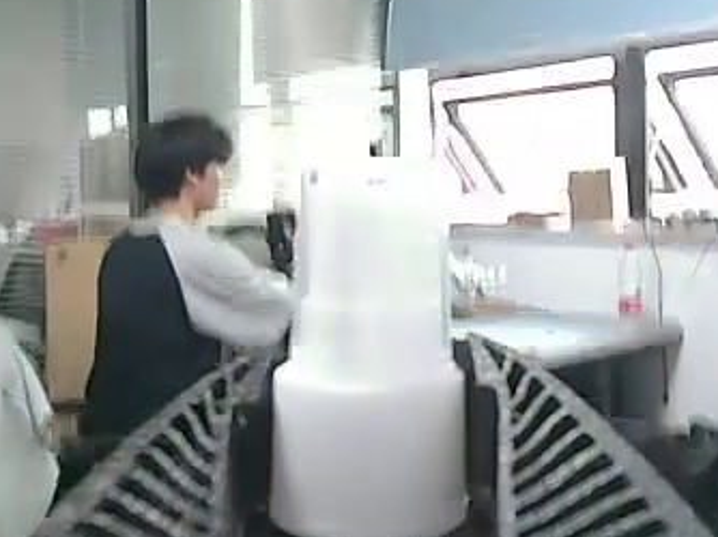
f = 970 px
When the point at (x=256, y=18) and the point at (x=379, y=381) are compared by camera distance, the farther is the point at (x=256, y=18).
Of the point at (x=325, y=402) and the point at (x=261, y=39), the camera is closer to the point at (x=325, y=402).
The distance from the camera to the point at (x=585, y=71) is 2.92 m.
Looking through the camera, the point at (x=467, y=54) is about 3.22 m away.
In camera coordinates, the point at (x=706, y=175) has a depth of 2.63 m.
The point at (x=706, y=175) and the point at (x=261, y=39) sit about 1.57 m from each other.
